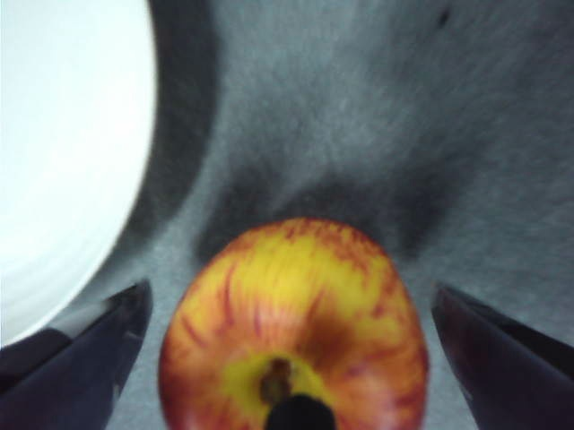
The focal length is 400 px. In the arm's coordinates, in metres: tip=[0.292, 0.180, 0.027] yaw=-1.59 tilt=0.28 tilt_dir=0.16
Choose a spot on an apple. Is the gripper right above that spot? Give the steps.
Apple: at (291, 322)
Where the gripper would land: (293, 291)
Offset right in the picture ≈ 0.002 m
Offset up in the picture ≈ 0.007 m, after correcting for the viewing angle (in raw pixels, the point is below the landing spot)
Picture right, in the arm's axes = (cos(yaw), sin(yaw)) = (cos(-1.59), sin(-1.59)) = (-0.019, -1.000)
Picture up, in the arm's axes = (-sin(yaw), cos(yaw)) = (1.000, -0.019)
Move = offset right × picture right + offset up × picture up = 0.002 × (-0.019, -1.000) + 0.007 × (1.000, -0.019) = (0.007, -0.002) m
Target = tip + move = (0.292, 0.180) + (0.007, -0.002) = (0.299, 0.178) m
Distance to move = √(0.007² + (-0.002)²) = 0.007 m
Lined up (within 0.02 m)? 0.007 < 0.02, so yes
